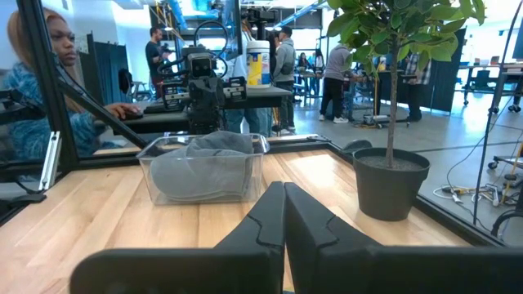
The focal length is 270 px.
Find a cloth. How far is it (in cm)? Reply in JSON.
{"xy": [200, 172], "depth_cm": 48.2}
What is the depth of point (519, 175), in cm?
231.9
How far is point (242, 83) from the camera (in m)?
0.627
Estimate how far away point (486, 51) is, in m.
4.631
